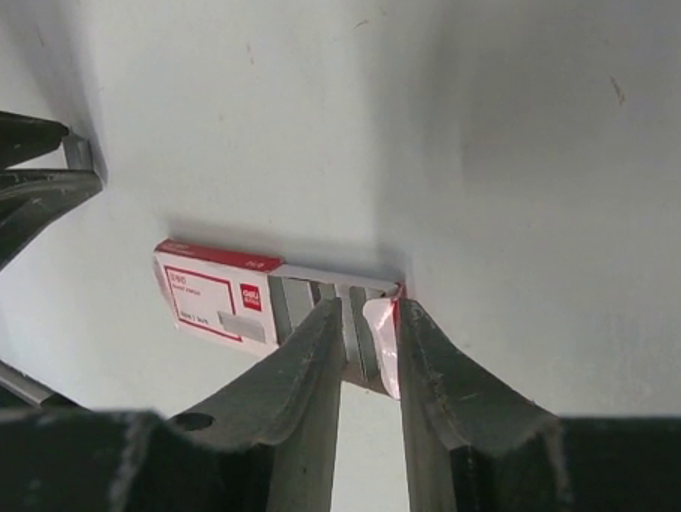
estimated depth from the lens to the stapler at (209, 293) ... 23.5 centimeters
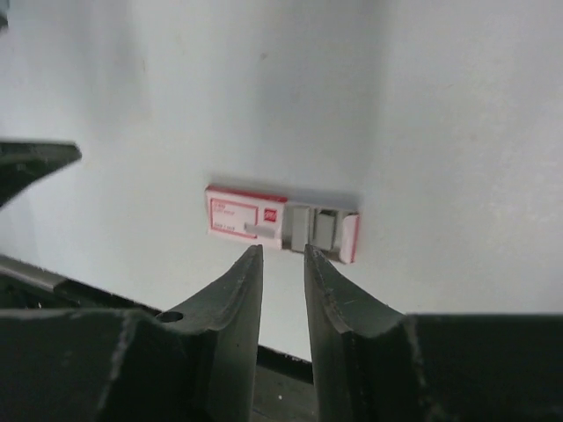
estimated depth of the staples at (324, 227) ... 24.7 centimeters
